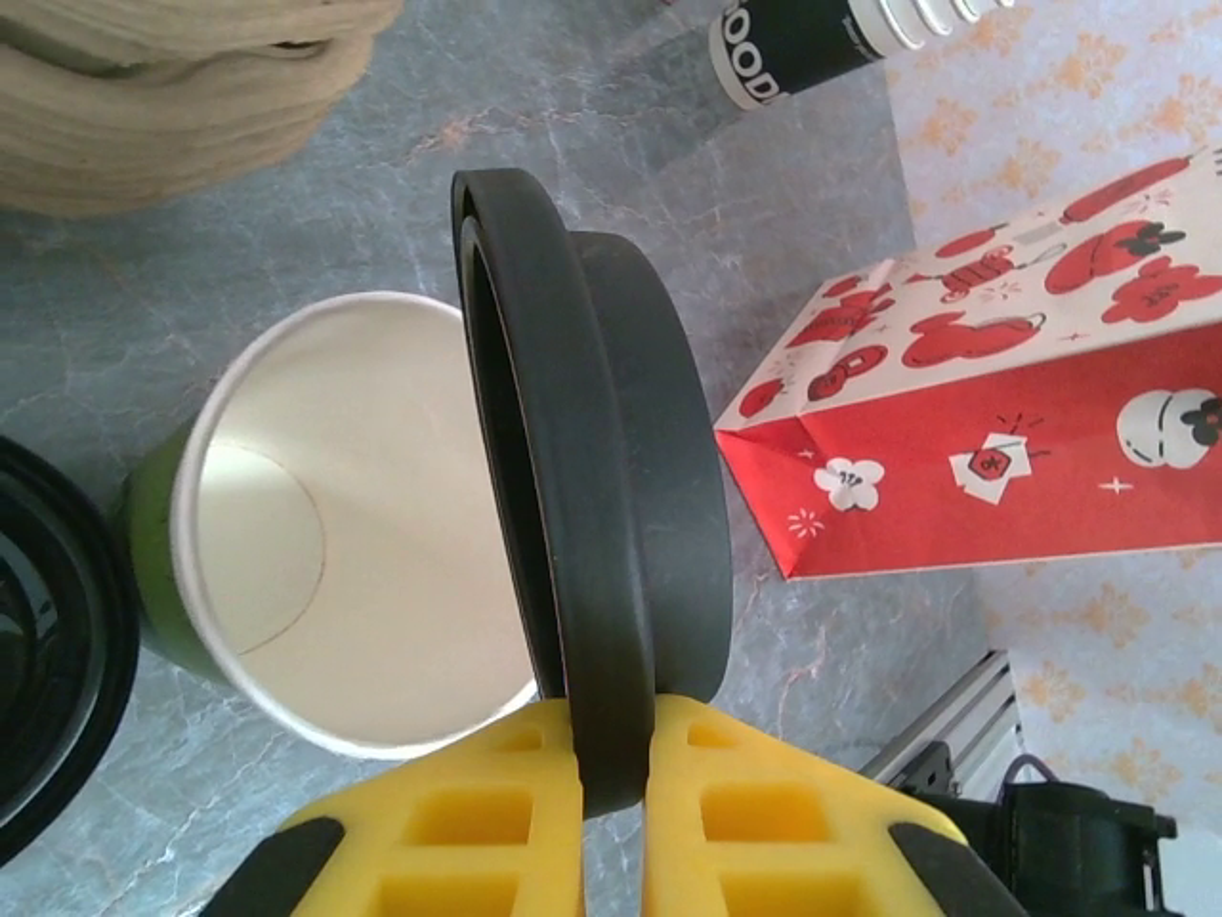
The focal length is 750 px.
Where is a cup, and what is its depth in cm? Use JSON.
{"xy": [312, 530], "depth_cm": 23.4}
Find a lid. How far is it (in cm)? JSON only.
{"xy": [69, 631], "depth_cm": 14.9}
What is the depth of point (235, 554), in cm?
21.9
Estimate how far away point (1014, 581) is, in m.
0.737
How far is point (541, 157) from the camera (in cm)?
34.5
